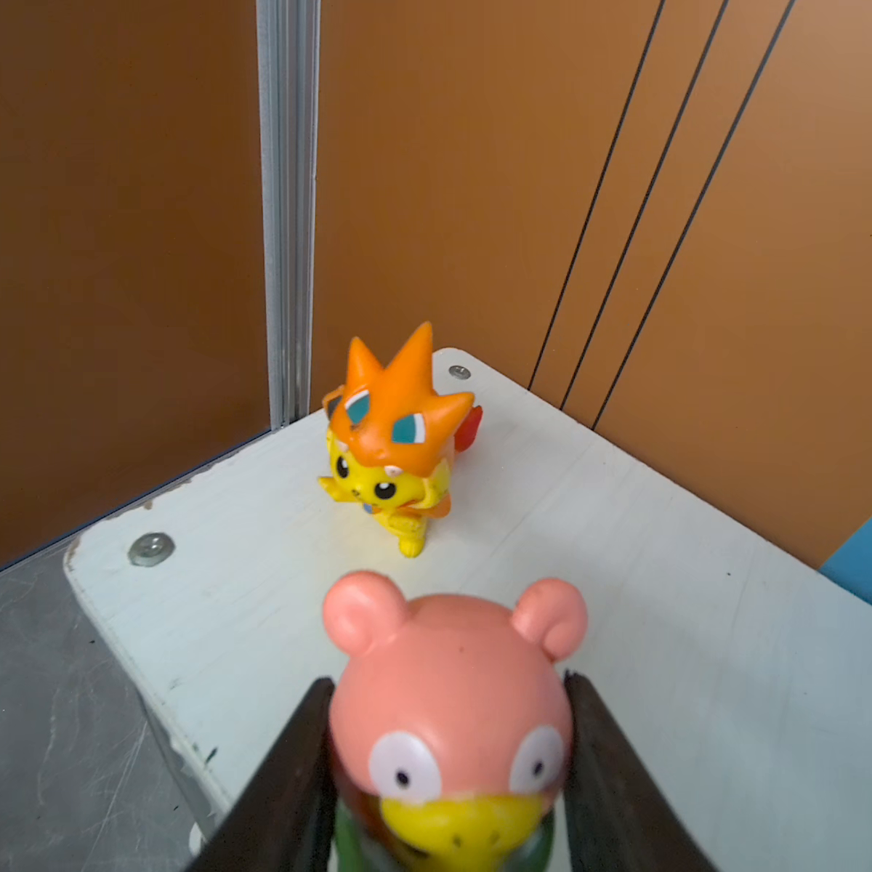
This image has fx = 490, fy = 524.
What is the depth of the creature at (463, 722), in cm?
7.5
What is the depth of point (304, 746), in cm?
7.5
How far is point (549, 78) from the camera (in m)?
0.369
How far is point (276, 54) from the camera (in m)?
0.476
